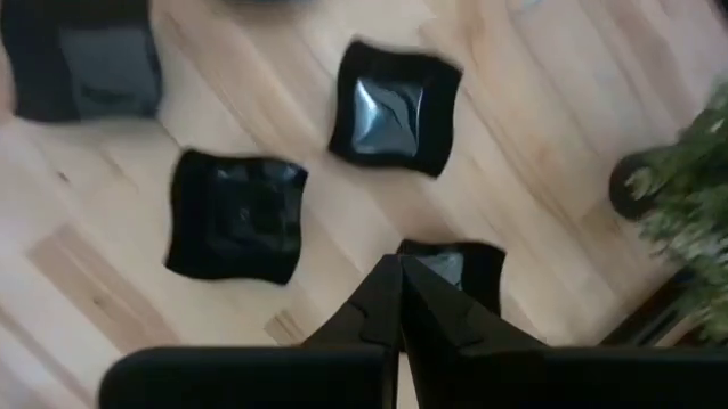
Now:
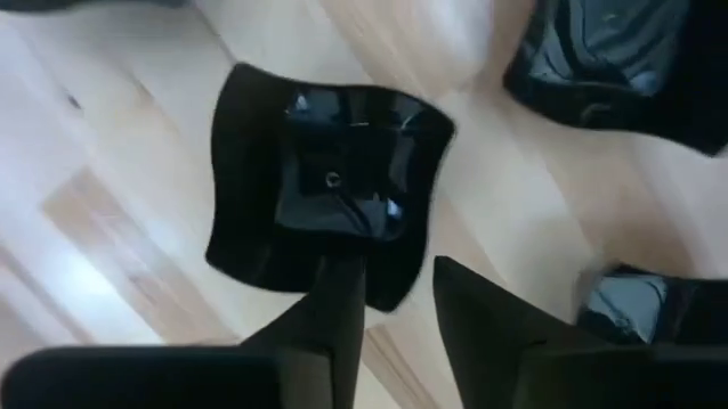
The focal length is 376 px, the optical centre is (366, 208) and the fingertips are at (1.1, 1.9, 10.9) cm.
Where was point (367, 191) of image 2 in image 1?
[267, 220]
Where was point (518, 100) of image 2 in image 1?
[344, 159]
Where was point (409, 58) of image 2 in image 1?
[283, 140]
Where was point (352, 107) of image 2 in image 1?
[255, 171]
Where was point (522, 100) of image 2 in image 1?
[346, 159]
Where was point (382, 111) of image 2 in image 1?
[273, 172]
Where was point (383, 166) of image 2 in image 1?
[278, 205]
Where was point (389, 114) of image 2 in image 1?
[278, 174]
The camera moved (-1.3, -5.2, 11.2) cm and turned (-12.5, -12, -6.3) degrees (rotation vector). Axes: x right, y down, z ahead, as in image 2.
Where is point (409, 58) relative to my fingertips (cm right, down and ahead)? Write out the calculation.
Same point in image 1: (283, 140)
Lens distortion: small
With the camera's turn undone = (283, 140) rotated by (12.5, 12, 6.3) degrees = (373, 48)
Disparity in x = 373 - 409 = -36 px
Pixels from centre = 373 - 366 = 7 px
Depth = (focal length * move right - pixels from centre * move ahead) / disparity = (376 * (-1.3) - 7 * 11.2) / (-36) = (-488.8 - 78.4) / (-36) = -567.2 / (-36) = 15.8 cm
Right of the camera = (x - centre x) * depth / focal length = (409 - 366) * 15.8 / 376 = 1.8 cm
Down from the camera = (y - centre y) * depth / focal length = (58 - 208) * 15.8 / 376 = -6.3 cm
Offset = (right, down, depth) - fingertips = (1.8, -6.3, 15.8) - (1.1, 1.9, 10.9) = (0.7, -8.2, 4.9) cm
Between the fingers? no
